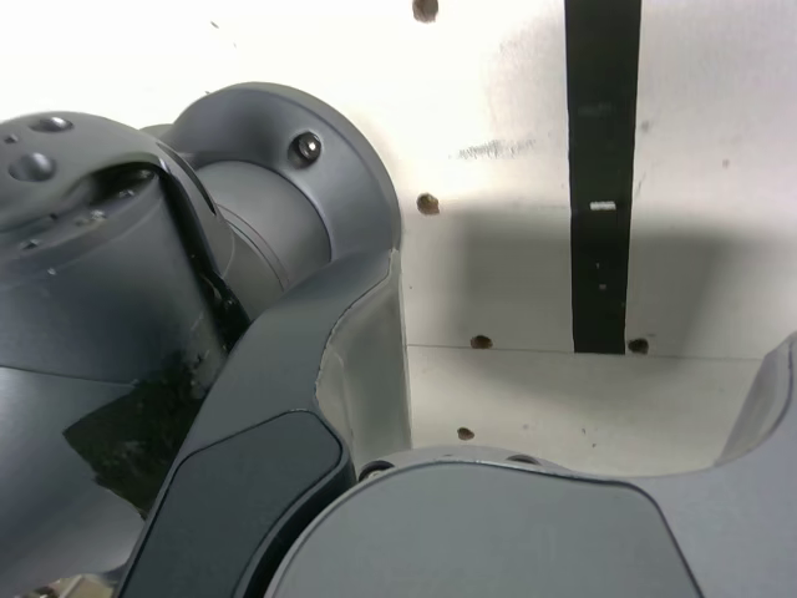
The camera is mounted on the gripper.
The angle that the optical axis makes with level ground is 50°.
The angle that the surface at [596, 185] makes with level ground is 1°.
